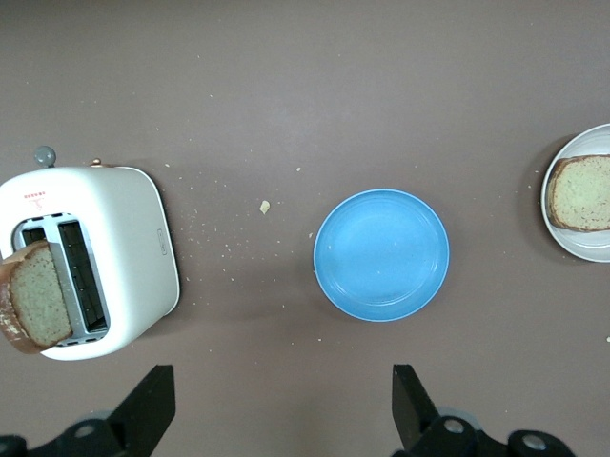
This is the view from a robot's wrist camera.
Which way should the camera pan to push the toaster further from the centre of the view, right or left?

Right.

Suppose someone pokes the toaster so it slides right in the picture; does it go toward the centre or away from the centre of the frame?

Toward the centre.

